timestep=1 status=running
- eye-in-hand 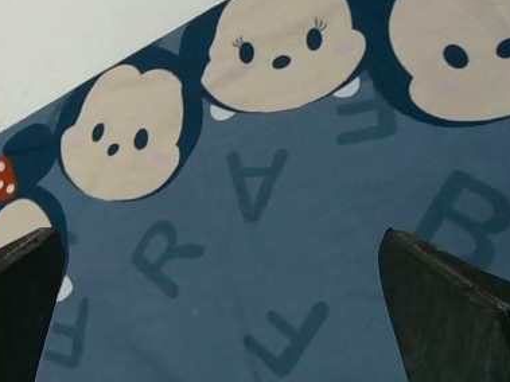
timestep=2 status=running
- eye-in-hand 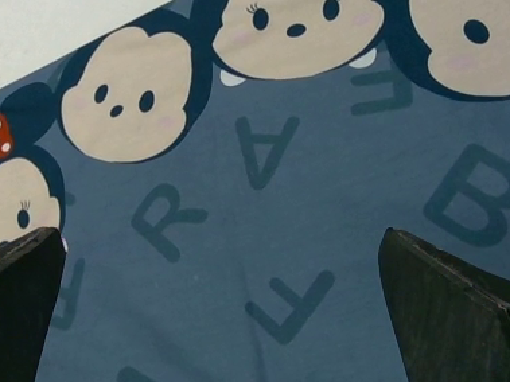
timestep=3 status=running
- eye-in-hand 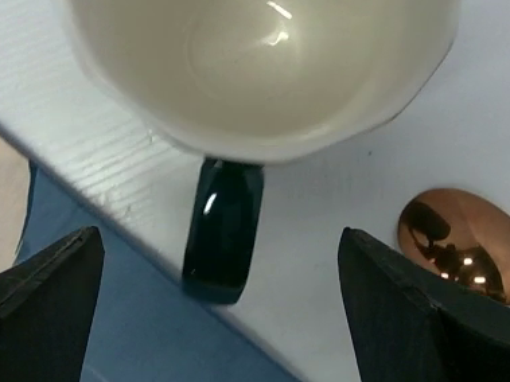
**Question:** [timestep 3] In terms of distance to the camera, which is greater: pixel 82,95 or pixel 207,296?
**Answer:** pixel 82,95

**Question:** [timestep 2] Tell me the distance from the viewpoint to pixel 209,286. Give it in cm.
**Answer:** 37.1 centimeters

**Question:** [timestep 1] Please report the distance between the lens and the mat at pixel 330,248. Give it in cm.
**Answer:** 36.0 centimeters

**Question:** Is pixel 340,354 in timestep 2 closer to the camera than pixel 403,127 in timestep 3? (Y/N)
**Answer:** N

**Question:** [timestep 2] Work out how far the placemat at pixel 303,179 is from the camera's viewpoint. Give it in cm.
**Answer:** 37.1 centimeters

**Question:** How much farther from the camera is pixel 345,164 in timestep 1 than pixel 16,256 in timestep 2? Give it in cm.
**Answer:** 25.7 centimeters

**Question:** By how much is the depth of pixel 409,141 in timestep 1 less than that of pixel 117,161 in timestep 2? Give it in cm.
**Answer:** 7.6 centimeters

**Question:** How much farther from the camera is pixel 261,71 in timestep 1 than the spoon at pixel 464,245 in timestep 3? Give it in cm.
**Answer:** 21.1 centimeters

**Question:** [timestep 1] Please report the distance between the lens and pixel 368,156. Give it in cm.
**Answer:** 36.9 centimeters

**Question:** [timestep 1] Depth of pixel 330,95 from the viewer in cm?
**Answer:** 39.5 centimeters

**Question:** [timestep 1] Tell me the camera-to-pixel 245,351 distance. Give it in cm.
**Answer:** 36.2 centimeters

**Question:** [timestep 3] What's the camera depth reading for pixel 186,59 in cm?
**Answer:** 19.8 centimeters

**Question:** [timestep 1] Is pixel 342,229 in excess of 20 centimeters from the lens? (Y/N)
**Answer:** Y

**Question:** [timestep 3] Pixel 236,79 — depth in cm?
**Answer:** 20.2 centimeters

